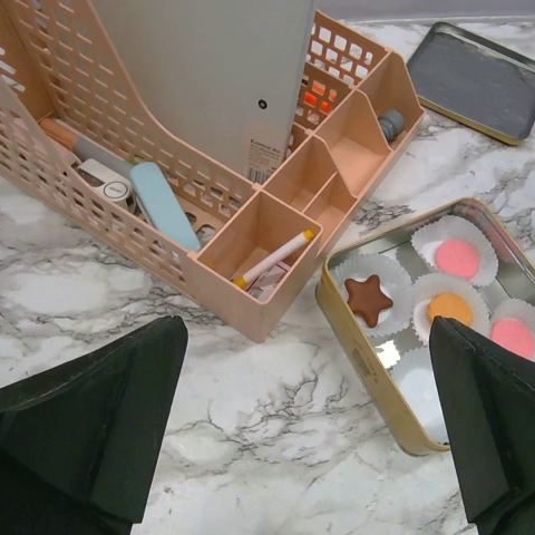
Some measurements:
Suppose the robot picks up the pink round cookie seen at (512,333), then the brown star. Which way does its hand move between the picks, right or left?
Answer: left
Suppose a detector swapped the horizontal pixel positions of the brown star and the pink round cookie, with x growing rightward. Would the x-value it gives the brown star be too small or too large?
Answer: too large
